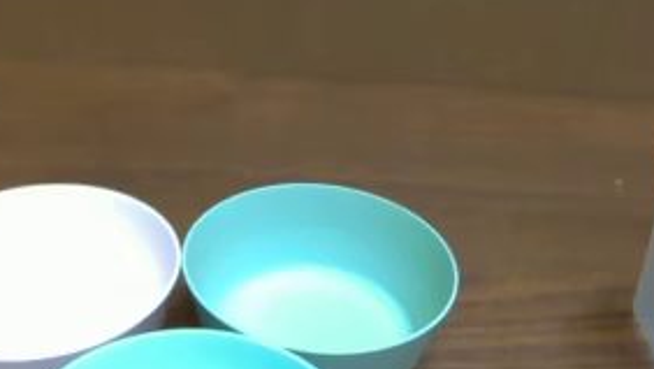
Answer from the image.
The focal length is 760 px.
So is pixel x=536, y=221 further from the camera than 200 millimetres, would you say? yes
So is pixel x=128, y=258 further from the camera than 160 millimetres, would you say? yes
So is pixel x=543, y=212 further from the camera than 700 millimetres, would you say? no
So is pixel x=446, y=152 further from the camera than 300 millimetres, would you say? yes
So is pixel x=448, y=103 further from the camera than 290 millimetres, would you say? yes
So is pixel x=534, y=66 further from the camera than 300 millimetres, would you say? yes
